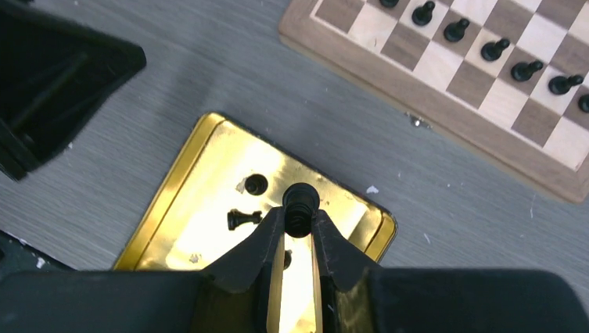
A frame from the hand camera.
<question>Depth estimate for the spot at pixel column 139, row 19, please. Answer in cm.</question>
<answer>31.0</answer>
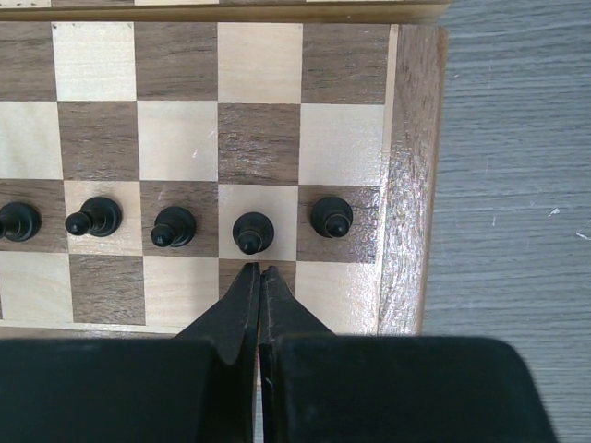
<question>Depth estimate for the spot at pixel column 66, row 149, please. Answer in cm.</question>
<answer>14.7</answer>
